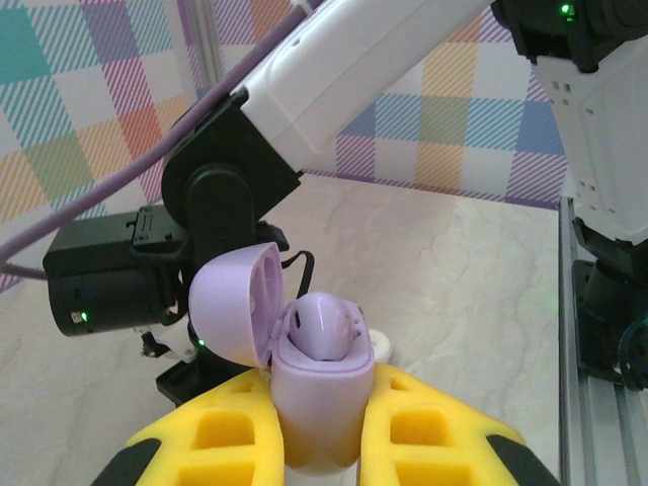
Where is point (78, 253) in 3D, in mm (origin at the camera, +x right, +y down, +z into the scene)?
(-134, 5, 220)

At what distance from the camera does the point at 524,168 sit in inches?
28.07

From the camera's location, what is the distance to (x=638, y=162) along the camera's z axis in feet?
0.981

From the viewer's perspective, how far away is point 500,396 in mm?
379

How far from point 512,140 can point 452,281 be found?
1.100ft

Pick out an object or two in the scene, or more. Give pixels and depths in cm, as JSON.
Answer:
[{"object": "pale purple charging case", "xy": [320, 415], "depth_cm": 7.0}]

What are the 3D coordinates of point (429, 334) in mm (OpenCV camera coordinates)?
(126, 102, 450)

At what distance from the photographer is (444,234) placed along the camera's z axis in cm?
62.7

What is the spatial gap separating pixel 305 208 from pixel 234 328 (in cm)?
66.4

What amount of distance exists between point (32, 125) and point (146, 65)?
250 mm

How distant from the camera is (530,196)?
28.87 inches

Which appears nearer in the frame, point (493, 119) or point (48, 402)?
point (48, 402)

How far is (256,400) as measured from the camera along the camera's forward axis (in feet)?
0.239

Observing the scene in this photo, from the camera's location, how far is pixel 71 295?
22.3 cm

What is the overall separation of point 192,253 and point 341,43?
136 millimetres

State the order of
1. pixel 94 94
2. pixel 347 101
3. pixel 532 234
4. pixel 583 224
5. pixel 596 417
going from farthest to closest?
pixel 94 94 > pixel 532 234 > pixel 583 224 > pixel 596 417 > pixel 347 101

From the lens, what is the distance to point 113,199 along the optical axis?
0.739 meters

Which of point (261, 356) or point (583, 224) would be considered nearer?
point (261, 356)
